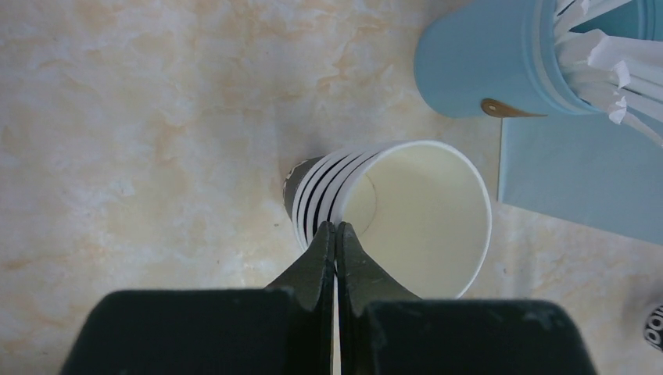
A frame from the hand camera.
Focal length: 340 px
1. Give me the depth of the surface at x=274, y=31.
[a] 102.9 centimeters
[b] 44.9 centimeters
[c] 29.7 centimeters
[d] 68.0 centimeters
[c] 29.7 centimeters
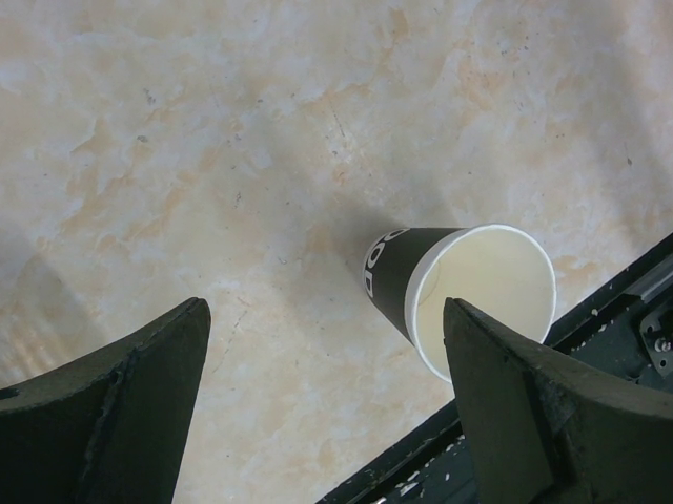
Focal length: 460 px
2. Give me the depth of the surface at x=526, y=39.
[a] 159.8 centimeters
[b] 16.3 centimeters
[c] 34.9 centimeters
[d] 74.7 centimeters
[c] 34.9 centimeters
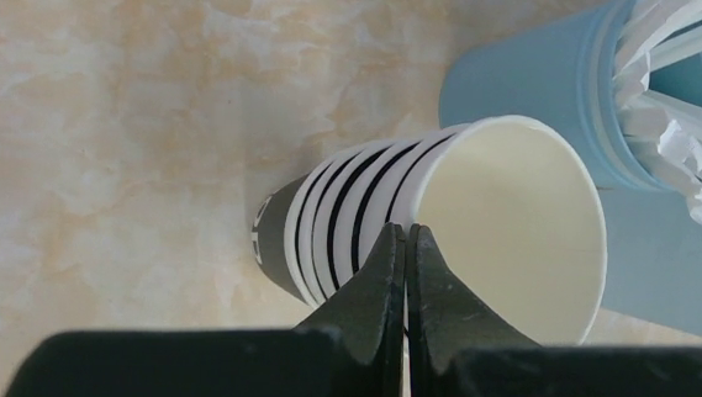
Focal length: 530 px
3. Give me the depth of the surface at x=520, y=287.
[a] 20.1 centimeters
[b] 28.4 centimeters
[a] 20.1 centimeters
